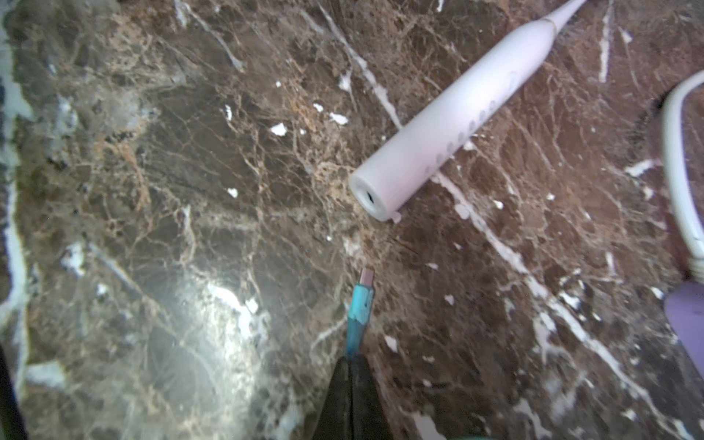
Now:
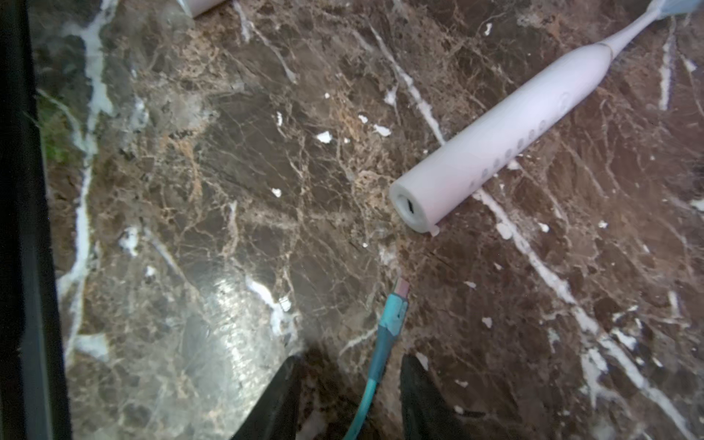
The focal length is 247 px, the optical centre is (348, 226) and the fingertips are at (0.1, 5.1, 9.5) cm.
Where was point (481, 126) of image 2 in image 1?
[435, 109]
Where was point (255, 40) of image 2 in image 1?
[193, 24]
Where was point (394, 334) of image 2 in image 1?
[363, 322]
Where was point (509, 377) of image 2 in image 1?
[471, 348]
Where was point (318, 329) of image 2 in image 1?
[288, 326]
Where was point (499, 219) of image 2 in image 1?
[457, 200]
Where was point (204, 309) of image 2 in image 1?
[166, 321]
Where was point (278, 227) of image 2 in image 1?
[238, 228]
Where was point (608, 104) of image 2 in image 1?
[554, 79]
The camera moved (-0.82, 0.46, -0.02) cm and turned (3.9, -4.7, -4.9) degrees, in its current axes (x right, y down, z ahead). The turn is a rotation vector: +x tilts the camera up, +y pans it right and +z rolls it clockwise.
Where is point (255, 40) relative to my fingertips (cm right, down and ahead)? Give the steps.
Match in image 1: (193, 24)
Lens distortion: small, but non-square pixels can throw off triangulation
Depth ≈ 14.1 cm
Right of the camera ≈ -5.3 cm
Down from the camera ≈ -10.0 cm
From the fingertips = (right, down, depth) − fingertips = (-5.3, -10.0, 14.1) − (0.1, 5.1, 9.5) = (-5.4, -15.1, 4.6) cm
Between the fingers? no
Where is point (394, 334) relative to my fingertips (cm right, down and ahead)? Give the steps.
Match in image 1: (363, 322)
Lens distortion: small
Without the rotation = (363, 322) rotated by (-3.9, 4.7, 4.9) degrees = (375, 345)
Disparity in x = 375 − 394 = -19 px
Pixels from centre = 375 − 348 = 27 px
Depth = (focal length × move right − pixels from centre × move ahead) / disparity = (247 × (-0.82) − 27 × (-0.02)) / (-19) = (-202.54 − (-0.54)) / (-19) = -202 / (-19) = 10.6 cm
Right of the camera ≈ 2.0 cm
Down from the camera ≈ 4.3 cm
From the fingertips = (right, down, depth) − fingertips = (2.0, 4.3, 10.6) − (0.1, 5.1, 9.5) = (1.9, -0.8, 1.1) cm
Between the fingers? maybe
